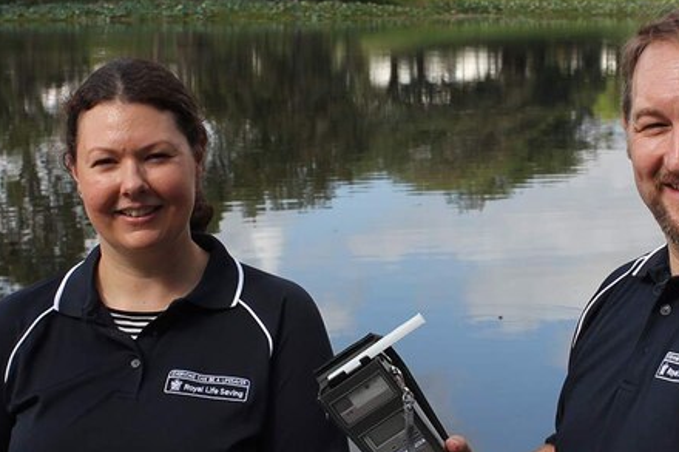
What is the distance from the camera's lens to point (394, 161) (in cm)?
1603

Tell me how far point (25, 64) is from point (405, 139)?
1611 cm

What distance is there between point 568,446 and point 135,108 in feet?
3.63

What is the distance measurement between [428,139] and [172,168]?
1525cm

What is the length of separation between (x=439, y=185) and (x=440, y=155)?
97.1 inches

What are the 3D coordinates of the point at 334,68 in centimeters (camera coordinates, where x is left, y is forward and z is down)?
(11, 3079, -341)

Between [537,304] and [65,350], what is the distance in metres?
6.12

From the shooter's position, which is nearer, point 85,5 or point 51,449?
point 51,449

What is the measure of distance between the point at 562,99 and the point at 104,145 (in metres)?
21.0

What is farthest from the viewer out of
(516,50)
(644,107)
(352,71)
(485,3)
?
(485,3)

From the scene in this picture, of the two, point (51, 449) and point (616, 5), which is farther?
point (616, 5)

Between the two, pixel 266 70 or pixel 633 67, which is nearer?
pixel 633 67

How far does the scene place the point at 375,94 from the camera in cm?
2438

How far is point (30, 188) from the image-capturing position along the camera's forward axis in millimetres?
13926

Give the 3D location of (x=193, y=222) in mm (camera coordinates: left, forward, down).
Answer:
(322, 3155, -7)

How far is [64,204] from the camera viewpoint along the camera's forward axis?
12.9 metres

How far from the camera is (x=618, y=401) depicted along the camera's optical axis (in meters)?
2.42

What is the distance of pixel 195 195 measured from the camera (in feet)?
9.93

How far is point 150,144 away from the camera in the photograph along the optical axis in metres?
2.92

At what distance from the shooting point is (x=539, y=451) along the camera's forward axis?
3030 millimetres

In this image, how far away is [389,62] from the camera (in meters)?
33.3

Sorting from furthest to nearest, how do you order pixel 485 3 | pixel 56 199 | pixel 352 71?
pixel 485 3 > pixel 352 71 > pixel 56 199

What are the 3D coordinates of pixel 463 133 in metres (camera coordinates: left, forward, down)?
(-1.64, 18.63, -1.22)
